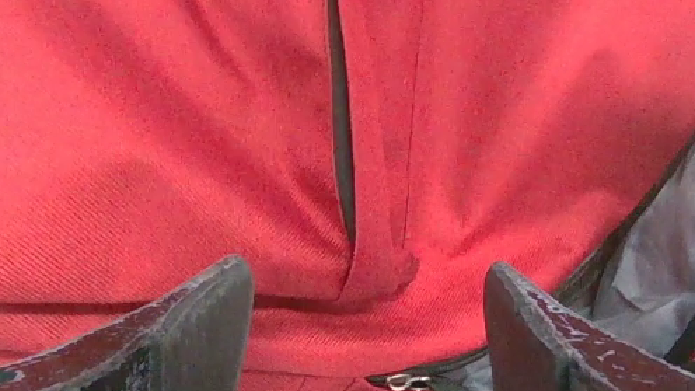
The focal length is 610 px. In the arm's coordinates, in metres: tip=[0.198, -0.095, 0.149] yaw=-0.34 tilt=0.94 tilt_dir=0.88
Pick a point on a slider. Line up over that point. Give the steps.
Slider: pixel (405, 383)
Going straight down, the gripper lands at: (296, 244)
Gap right in the picture ≈ 0.060 m
Gap up in the picture ≈ -0.067 m
Picture right, in the arm's axes = (cos(yaw), sin(yaw)) = (cos(-0.34), sin(-0.34)) = (0.943, -0.333)
Picture up, in the arm's axes = (-sin(yaw), cos(yaw)) = (0.333, 0.943)
Move = gap right × picture right + gap up × picture up = 0.060 × (0.943, -0.333) + (-0.067) × (0.333, 0.943) = (0.034, -0.083) m
New position = tip + move = (0.198, -0.095) + (0.034, -0.083) = (0.232, -0.178) m
Distance to move = √(0.034² + (-0.083)²) = 0.090 m
Already lined up (within 0.02 m)? 0.090 ≥ 0.02, so no
